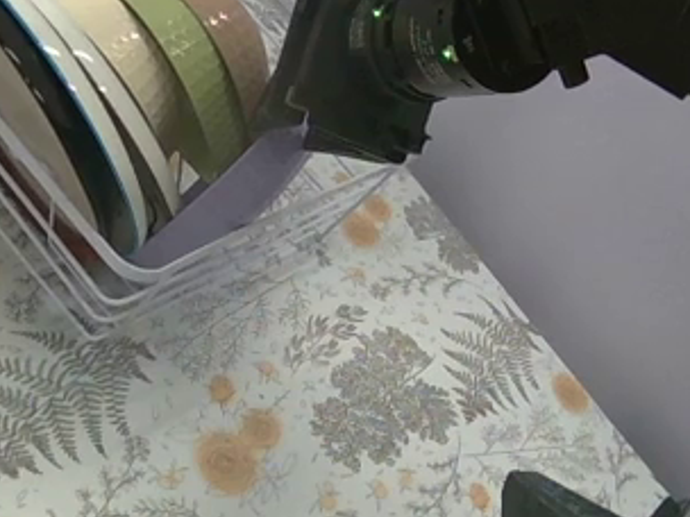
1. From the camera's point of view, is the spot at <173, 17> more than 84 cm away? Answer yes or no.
no
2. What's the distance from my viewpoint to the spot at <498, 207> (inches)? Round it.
35 in
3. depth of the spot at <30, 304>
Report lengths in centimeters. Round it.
56 cm
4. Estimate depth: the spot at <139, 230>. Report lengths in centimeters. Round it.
50 cm
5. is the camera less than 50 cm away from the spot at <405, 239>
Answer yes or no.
no
